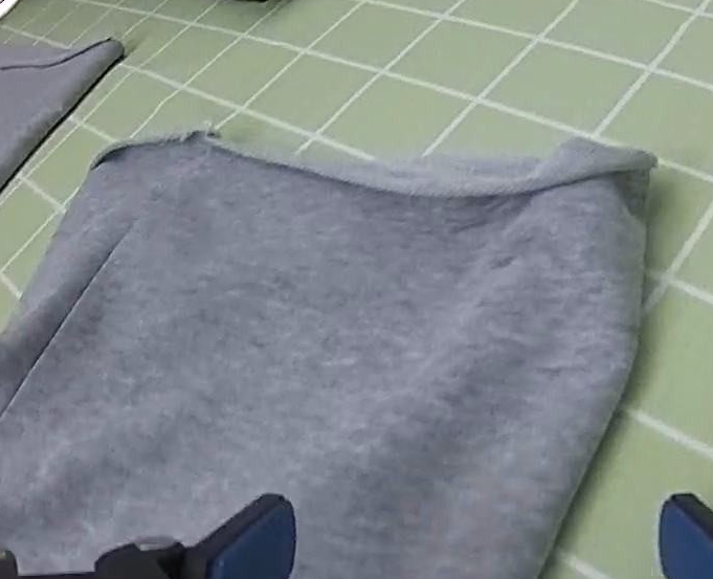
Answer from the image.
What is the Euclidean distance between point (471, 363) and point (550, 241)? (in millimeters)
about 40 mm

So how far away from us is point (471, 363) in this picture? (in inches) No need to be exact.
about 8 in

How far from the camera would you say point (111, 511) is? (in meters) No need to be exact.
about 0.21 m

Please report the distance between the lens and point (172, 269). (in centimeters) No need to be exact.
about 26 cm

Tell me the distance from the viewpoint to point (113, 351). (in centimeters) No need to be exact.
about 25 cm

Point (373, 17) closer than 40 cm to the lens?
yes

